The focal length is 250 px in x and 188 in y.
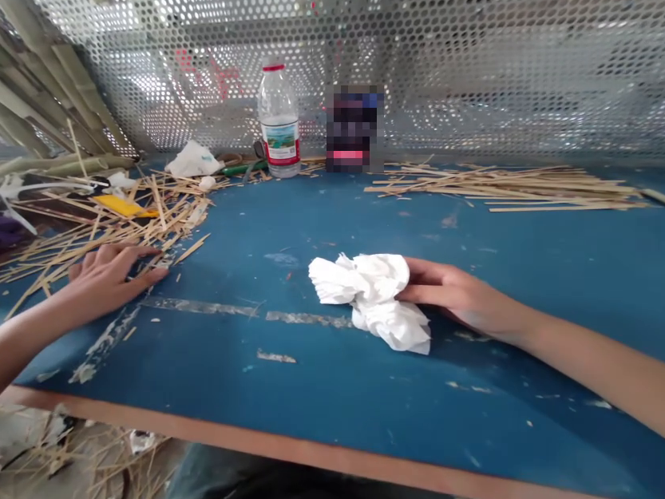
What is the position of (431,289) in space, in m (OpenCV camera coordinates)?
(0.082, 0.047, 0.242)

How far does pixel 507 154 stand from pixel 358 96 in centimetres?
32.9

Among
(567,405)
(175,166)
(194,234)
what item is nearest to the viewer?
(567,405)

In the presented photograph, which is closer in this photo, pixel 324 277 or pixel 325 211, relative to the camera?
pixel 324 277

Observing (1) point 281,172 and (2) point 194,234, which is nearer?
(2) point 194,234

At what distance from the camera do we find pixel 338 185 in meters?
0.478

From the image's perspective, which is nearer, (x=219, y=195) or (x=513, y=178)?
(x=219, y=195)

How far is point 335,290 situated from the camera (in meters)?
0.271

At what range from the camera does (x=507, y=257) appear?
1.225ft

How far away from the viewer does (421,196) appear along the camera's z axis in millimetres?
464

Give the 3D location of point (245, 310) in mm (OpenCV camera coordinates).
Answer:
(-99, 91, 270)

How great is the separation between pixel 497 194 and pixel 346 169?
0.829ft

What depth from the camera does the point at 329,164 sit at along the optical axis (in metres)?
0.490

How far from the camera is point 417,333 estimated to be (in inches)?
9.61

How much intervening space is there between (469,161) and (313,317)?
52.0cm

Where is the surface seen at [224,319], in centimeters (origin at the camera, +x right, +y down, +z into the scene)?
(-11.8, 10.2, 25.8)

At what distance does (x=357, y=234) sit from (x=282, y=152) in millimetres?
237

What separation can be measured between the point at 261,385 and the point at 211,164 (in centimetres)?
51.1

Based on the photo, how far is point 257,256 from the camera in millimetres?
331

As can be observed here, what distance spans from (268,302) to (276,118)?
1.342 feet

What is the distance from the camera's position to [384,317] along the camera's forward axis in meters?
0.242

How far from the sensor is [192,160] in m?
0.478

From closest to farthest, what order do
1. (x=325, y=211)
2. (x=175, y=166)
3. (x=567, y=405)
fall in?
(x=567, y=405) → (x=325, y=211) → (x=175, y=166)
